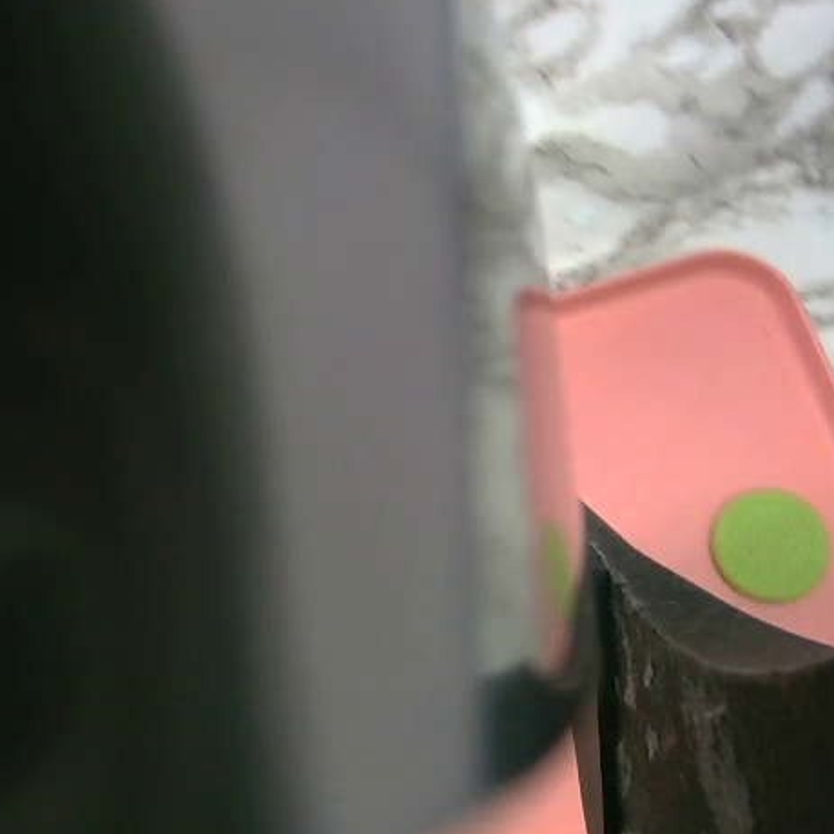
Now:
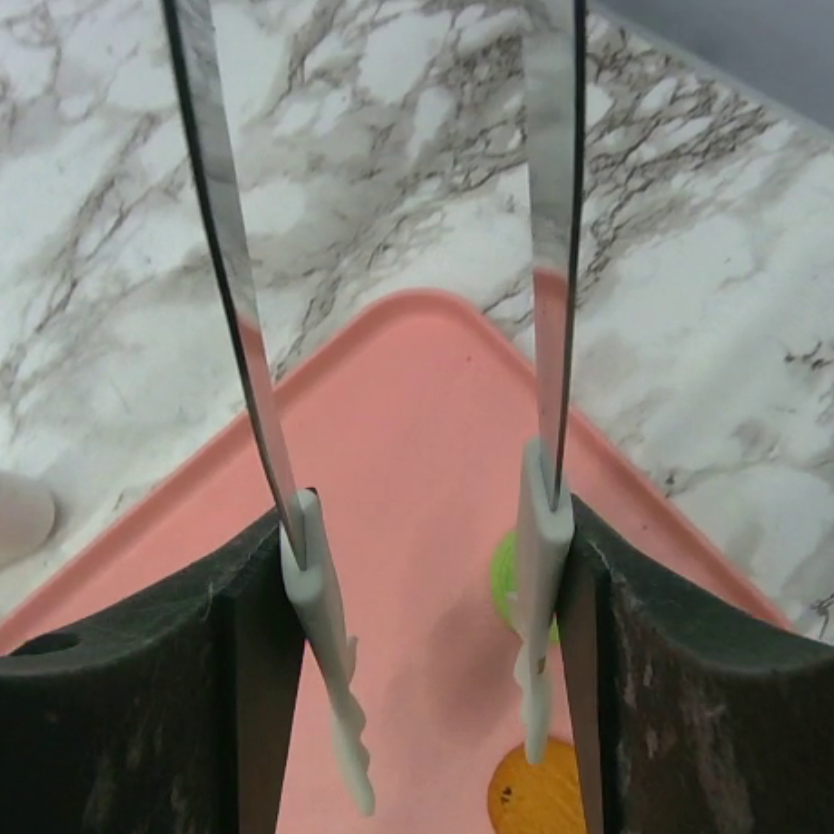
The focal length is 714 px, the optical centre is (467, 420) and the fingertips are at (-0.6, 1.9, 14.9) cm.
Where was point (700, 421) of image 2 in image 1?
out of view
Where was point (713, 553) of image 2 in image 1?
out of view
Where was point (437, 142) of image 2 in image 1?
[808, 130]
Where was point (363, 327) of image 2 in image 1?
[681, 266]
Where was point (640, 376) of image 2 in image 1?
out of view
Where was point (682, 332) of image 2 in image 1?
out of view
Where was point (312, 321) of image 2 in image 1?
[635, 243]
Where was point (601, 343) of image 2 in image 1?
out of view
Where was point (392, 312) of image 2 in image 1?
[712, 264]
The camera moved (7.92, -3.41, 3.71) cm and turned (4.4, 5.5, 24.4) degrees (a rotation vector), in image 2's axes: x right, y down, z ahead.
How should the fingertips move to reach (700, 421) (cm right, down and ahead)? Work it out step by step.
Match in image 1: out of view, so can't triangulate
Depth ≈ 26.9 cm
Right of the camera = (x − centre x) × depth ÷ focal length = (700 − 467) × 26.9 ÷ 714 = 8.8 cm
Down from the camera = (y − centre y) × depth ÷ focal length = (421 − 420) × 26.9 ÷ 714 = 0.0 cm
Offset = (right, down, depth) − fingertips = (8.8, 0.0, 26.9) − (-0.6, 1.9, 14.9) = (9.4, -1.9, 12.0) cm
Between the fingers? no
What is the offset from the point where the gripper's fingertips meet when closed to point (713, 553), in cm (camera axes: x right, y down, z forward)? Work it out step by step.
Match in image 1: out of view, so can't triangulate
Depth ≈ 24.3 cm
Right of the camera = (x − centre x) × depth ÷ focal length = (713 − 467) × 24.3 ÷ 714 = 8.4 cm
Down from the camera = (y − centre y) × depth ÷ focal length = (553 − 420) × 24.3 ÷ 714 = 4.5 cm
Offset = (right, down, depth) − fingertips = (8.4, 4.5, 24.3) − (-0.6, 1.9, 14.9) = (9.0, 2.6, 9.4) cm
Between the fingers? no
